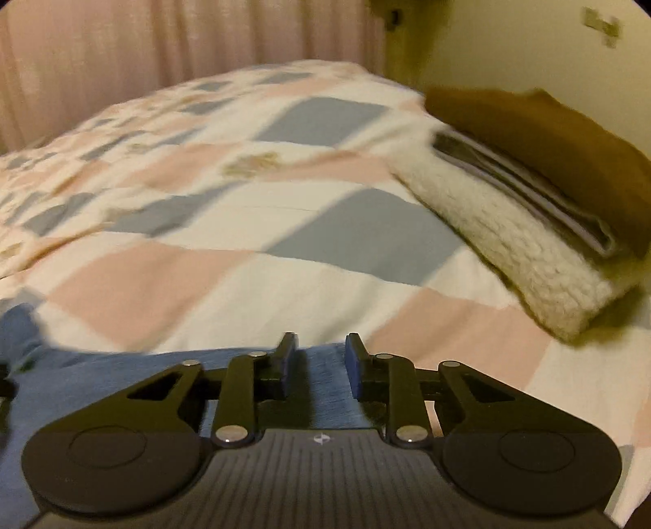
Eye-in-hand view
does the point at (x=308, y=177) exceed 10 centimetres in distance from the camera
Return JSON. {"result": true}
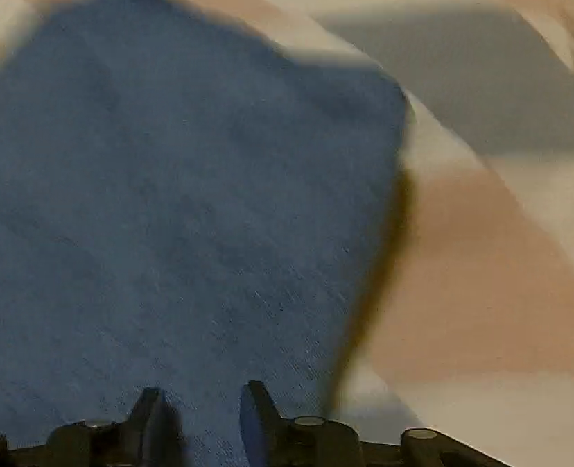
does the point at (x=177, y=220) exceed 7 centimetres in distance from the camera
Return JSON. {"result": true}
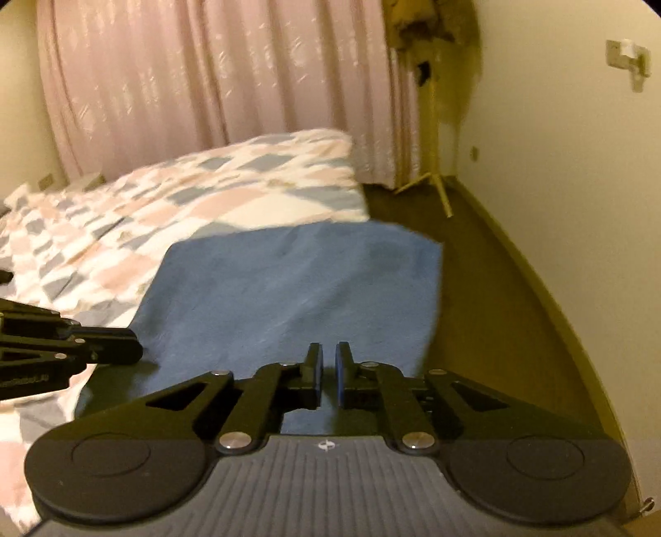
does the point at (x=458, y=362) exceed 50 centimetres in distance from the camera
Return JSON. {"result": true}
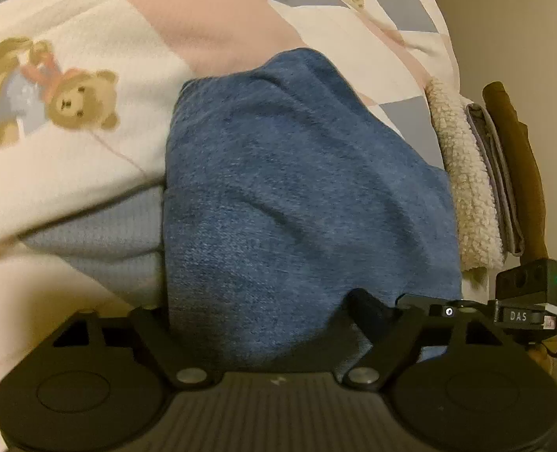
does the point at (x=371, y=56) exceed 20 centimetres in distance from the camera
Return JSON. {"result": true}
